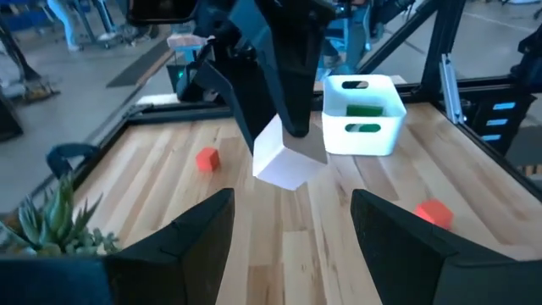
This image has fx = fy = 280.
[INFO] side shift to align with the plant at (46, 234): Left: 9.9 inches
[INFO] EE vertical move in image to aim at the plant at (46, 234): Down
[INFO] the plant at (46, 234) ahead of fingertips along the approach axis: 5.7 inches
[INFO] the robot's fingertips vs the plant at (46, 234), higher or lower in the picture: Higher
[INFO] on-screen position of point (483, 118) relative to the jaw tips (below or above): Above
